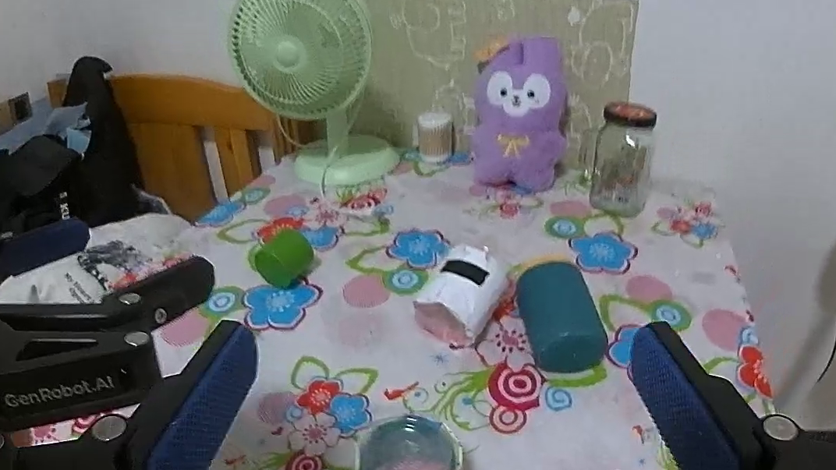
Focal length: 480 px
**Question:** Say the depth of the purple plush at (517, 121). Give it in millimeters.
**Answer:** 669

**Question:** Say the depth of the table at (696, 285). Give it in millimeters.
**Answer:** 488

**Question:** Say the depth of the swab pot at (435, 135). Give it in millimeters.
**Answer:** 776

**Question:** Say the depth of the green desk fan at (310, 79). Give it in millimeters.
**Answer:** 617

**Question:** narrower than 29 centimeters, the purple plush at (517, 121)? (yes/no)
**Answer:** Yes.

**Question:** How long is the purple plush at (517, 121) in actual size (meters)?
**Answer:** 0.232

